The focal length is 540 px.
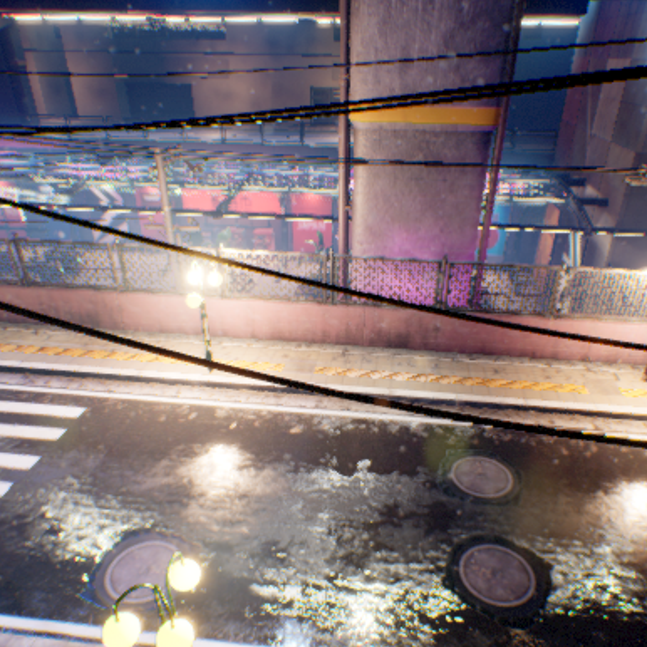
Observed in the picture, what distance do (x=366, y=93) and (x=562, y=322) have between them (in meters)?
6.60

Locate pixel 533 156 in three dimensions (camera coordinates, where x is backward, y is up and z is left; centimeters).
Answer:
(-3202, 957, -1236)

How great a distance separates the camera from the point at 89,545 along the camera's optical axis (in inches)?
306

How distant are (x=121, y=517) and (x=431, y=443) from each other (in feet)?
18.0

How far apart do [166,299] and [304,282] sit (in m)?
10.4

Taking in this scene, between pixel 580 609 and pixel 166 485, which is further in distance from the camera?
pixel 166 485

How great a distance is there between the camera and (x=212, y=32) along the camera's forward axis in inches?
2060

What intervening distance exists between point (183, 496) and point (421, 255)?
808 centimetres

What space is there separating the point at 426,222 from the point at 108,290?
780cm

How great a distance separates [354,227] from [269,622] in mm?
9378

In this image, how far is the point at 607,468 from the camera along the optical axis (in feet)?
30.1

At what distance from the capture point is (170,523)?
8129mm

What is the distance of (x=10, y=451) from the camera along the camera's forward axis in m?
9.77

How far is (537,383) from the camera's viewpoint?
37.3 ft

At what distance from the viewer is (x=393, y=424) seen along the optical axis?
10402 mm

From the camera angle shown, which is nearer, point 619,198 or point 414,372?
point 414,372

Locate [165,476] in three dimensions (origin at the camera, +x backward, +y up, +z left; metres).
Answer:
(-9.11, -2.67, 2.71)

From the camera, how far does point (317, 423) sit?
10479 mm

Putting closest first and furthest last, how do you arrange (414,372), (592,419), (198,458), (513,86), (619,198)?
(513,86)
(198,458)
(592,419)
(414,372)
(619,198)

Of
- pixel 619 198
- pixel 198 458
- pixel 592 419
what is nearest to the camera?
pixel 198 458

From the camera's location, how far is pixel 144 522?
8.17 meters

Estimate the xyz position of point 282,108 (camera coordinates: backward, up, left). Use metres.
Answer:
(-52.97, 19.92, 3.72)

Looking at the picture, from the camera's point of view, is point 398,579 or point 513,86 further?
point 398,579
